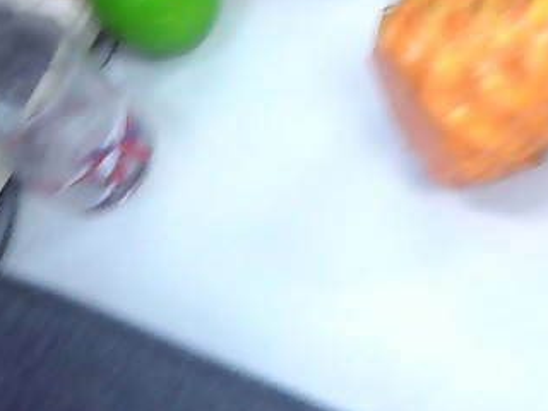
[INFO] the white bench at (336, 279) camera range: 39.4 centimetres
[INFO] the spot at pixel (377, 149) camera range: 42.2 centimetres
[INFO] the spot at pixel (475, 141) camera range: 32.7 centimetres
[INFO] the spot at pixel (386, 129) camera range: 42.7 centimetres
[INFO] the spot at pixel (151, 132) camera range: 48.6 centimetres
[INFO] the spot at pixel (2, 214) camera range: 48.1 centimetres
